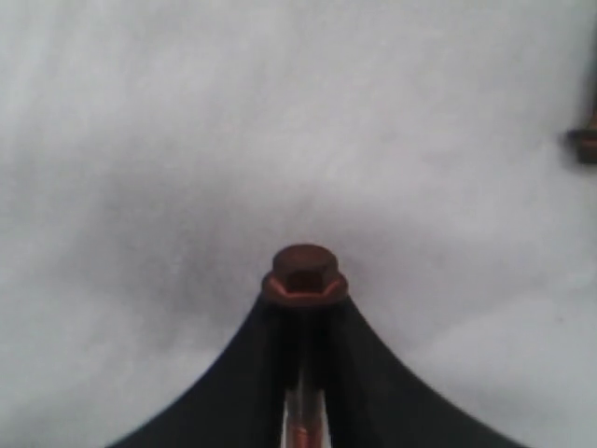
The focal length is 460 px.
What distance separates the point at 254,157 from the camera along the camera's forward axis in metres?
0.121

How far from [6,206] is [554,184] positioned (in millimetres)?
150

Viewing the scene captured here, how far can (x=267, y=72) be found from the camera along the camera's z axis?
0.381 feet

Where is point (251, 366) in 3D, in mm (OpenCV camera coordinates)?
(-8, 28, 81)

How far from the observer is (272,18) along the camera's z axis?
4.44 inches

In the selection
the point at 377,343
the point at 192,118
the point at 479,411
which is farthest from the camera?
the point at 479,411

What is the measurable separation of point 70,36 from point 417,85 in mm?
86

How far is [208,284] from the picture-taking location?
128 mm

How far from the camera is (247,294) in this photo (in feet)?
0.429

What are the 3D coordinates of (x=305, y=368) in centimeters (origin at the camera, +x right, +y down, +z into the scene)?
(0.1, 3.7, 10.3)

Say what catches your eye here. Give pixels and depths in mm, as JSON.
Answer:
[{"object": "bolt", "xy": [303, 276], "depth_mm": 98}]

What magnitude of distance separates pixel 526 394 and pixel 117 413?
13.0 centimetres

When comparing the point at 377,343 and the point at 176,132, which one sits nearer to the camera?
the point at 377,343

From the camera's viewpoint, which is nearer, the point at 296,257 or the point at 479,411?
the point at 296,257

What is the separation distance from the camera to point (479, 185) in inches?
5.31

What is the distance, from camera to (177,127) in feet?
0.380

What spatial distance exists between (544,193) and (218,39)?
0.104m

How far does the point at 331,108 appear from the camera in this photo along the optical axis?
122 millimetres
